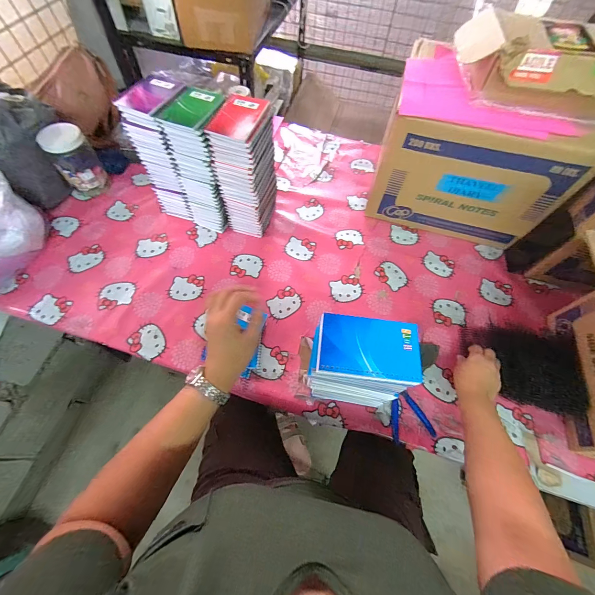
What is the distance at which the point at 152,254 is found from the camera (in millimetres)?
724

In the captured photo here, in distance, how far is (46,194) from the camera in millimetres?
747

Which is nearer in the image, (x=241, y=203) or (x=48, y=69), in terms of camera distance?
(x=241, y=203)

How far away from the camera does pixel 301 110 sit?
1487 millimetres

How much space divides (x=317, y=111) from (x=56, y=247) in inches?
55.87

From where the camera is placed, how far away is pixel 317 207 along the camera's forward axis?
0.83 metres

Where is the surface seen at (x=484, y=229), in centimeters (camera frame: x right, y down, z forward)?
(49.3, -17.9, 73.8)

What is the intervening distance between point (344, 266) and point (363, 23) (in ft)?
4.73

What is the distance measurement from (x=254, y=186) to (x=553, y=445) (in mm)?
799

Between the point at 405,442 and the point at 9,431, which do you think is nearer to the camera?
the point at 405,442

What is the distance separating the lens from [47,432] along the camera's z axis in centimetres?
102.3

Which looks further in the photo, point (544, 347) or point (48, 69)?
point (48, 69)

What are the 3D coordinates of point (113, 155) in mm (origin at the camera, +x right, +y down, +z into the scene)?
(-558, -432, 849)

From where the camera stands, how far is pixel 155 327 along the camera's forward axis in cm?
62.9

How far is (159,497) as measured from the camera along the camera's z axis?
340 millimetres

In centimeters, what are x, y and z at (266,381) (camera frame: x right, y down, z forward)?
(-6.4, 17.5, 58.0)

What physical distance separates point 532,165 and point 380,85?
1374mm

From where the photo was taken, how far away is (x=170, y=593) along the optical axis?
0.616 feet

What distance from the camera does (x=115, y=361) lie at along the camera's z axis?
1.28m

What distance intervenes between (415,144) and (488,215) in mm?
269

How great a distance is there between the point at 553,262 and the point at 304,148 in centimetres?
77.7

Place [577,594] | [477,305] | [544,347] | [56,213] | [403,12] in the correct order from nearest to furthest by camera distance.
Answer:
[577,594] < [544,347] < [477,305] < [56,213] < [403,12]

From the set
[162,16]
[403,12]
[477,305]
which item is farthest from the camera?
[403,12]
